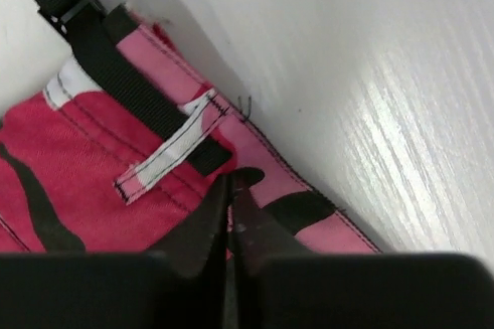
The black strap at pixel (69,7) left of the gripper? yep
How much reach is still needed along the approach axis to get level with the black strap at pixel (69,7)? 38 mm
